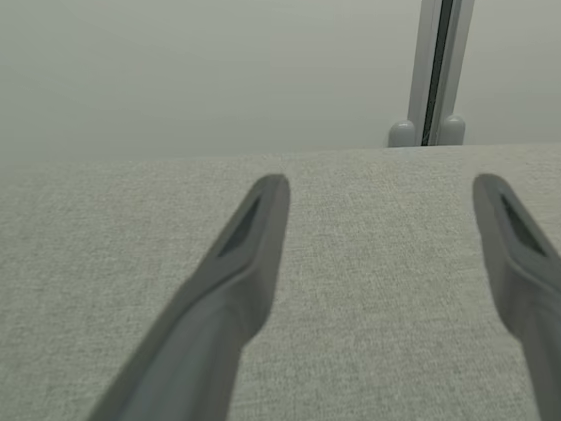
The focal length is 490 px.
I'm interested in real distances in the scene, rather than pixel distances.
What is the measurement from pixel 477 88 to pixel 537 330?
0.703 m

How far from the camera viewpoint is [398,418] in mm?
178

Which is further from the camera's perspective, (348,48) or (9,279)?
(348,48)

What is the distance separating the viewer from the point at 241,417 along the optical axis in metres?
0.187

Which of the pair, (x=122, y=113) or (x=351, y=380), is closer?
(x=351, y=380)

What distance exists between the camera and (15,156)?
68.2cm

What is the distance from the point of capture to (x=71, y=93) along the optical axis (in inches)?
25.44

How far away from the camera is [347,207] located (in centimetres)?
29.2

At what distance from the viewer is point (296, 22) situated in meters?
0.608

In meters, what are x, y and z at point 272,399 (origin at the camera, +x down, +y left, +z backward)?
(0.068, 0.002, -0.191)

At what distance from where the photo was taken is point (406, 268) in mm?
242

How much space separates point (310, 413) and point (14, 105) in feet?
1.969

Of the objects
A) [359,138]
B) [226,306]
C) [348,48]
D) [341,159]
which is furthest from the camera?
[359,138]

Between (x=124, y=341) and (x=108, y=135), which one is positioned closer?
(x=124, y=341)

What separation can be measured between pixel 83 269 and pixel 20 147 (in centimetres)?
48.9

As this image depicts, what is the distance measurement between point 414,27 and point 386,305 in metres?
0.507

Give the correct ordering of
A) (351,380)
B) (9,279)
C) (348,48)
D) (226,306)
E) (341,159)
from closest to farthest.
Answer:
1. (226,306)
2. (351,380)
3. (9,279)
4. (341,159)
5. (348,48)

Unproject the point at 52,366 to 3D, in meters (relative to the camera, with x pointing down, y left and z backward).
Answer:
(0.058, 0.084, -0.214)

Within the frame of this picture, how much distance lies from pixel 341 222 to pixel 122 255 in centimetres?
11.1

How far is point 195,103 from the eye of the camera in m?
0.663

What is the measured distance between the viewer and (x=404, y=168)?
0.332 metres

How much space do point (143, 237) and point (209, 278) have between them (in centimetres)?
20.9

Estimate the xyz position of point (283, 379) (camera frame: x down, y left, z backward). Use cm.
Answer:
(6.4, -0.2, -19.7)
